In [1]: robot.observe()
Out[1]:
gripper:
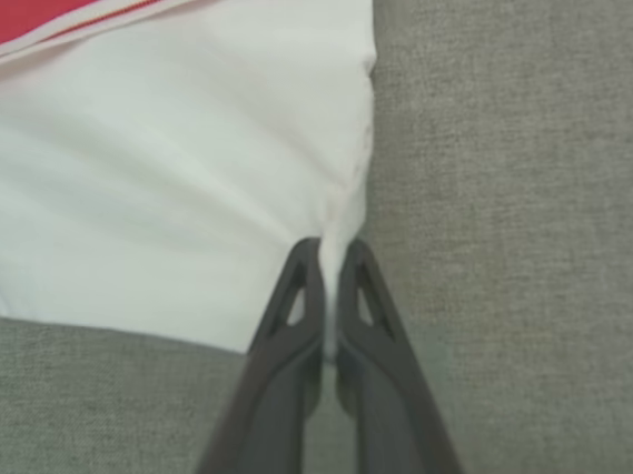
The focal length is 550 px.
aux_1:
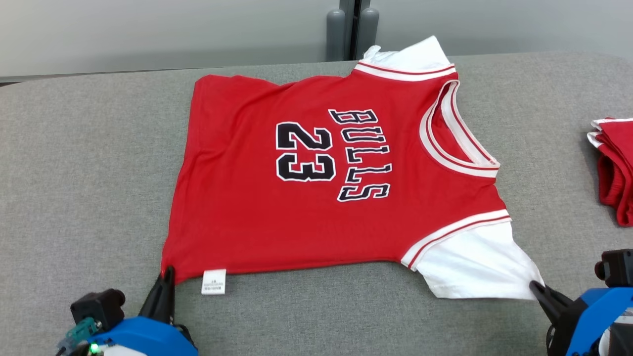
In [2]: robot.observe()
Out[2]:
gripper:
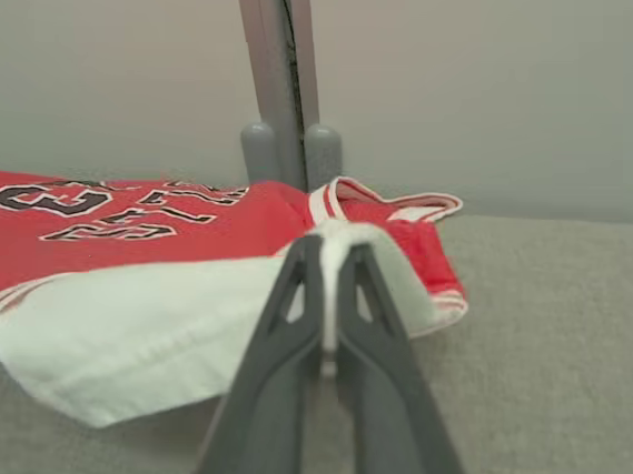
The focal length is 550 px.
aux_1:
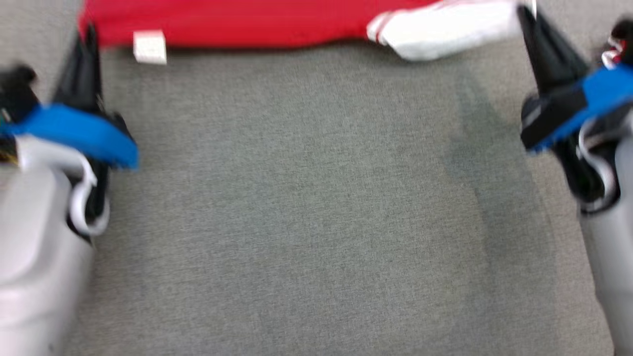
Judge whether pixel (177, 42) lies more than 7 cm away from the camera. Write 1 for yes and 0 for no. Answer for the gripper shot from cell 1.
1
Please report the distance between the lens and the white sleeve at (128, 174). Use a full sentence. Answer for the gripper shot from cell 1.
The z-distance from the camera to the white sleeve at (128, 174) is 15.1 cm.
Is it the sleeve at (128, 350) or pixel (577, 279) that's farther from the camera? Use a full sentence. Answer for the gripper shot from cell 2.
Between the sleeve at (128, 350) and pixel (577, 279), the greater distance from the camera belongs to pixel (577, 279).
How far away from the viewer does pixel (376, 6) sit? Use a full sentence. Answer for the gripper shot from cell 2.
The camera sees pixel (376, 6) at a depth of 47.0 cm.
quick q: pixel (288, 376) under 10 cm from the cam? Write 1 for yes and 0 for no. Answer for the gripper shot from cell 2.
1
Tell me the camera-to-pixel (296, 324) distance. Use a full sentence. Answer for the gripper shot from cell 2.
Pixel (296, 324) sits 8.4 cm from the camera.
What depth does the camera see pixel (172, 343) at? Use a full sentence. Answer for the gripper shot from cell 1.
Pixel (172, 343) sits 16.3 cm from the camera.
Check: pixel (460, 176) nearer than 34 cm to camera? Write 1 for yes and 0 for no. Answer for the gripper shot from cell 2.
0
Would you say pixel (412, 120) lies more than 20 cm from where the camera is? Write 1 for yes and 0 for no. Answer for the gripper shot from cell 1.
0
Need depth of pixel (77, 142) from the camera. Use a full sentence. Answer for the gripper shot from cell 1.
Pixel (77, 142) sits 15.4 cm from the camera.
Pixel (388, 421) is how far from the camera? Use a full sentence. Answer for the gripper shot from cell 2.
The camera is separated from pixel (388, 421) by 6.9 cm.
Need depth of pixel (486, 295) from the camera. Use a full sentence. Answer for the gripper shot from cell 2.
The depth of pixel (486, 295) is 24.7 cm.
